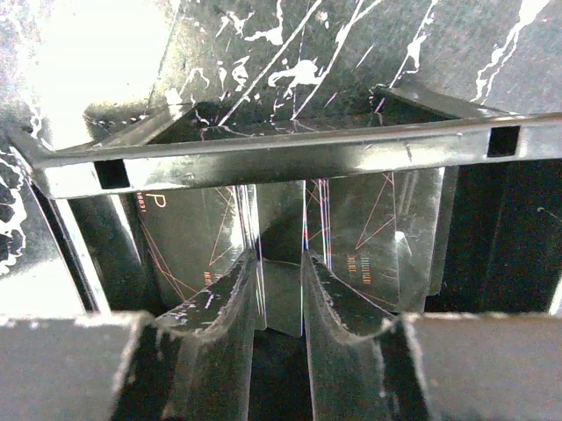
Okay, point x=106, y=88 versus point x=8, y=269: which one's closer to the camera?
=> point x=106, y=88
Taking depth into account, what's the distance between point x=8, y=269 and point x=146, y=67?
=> 0.131 m
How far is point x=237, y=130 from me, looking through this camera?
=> 0.143 m
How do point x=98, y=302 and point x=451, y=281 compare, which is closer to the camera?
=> point x=98, y=302
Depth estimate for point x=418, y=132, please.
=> 0.077 m
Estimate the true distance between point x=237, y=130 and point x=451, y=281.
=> 0.119 m
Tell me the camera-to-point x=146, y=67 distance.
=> 0.139 m
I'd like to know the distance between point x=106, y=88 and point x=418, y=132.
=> 0.127 m
